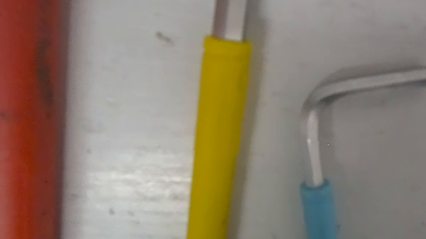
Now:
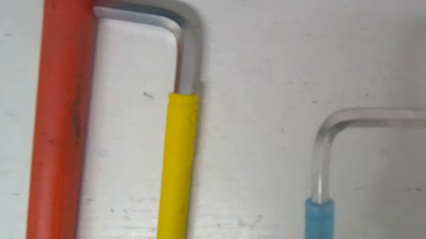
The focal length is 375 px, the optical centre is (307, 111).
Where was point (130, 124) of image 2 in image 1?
[137, 84]
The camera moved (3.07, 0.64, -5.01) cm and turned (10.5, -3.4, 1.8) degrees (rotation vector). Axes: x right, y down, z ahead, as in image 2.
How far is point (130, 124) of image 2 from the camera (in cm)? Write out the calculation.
Same point in image 1: (137, 84)
Lens distortion: small
With the camera's turn undone = (137, 84) rotated by (-10.5, 3.4, -1.8) degrees = (163, 158)
Shift in y = 158 - 124 = 34 px
Pixels from centre = 158 - 111 = 47 px
Depth = (focal length · move down - pixels from centre · move ahead) / shift = (375 · 0.64 - 47 · (-5.01)) / 34 = (240 - (-235.47)) / 34 = 475.47 / 34 = 14.0 cm
